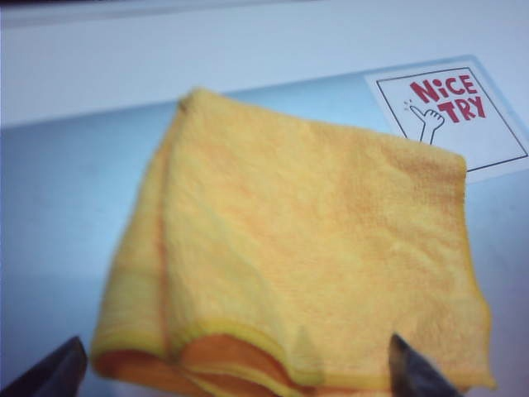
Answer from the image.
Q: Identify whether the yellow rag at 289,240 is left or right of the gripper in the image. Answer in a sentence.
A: Relative to the gripper, the yellow rag at 289,240 is on the right.
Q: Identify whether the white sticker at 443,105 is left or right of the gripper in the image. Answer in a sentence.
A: Relative to the gripper, the white sticker at 443,105 is on the right.
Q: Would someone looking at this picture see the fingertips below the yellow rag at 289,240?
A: Yes.
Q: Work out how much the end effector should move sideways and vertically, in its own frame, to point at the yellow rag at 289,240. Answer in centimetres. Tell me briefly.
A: Shift 1.7 centimetres right and 2.9 centimetres down.
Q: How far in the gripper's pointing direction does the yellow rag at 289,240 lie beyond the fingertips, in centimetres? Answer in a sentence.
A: Projected onto the approach axis, the distance from the fingertips to the yellow rag at 289,240 comes to 8.9 centimetres.
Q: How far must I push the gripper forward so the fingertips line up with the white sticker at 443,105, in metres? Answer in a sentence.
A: Along the tool axis, the white sticker at 443,105 sits beyond the tool tip by 0.181 metres.
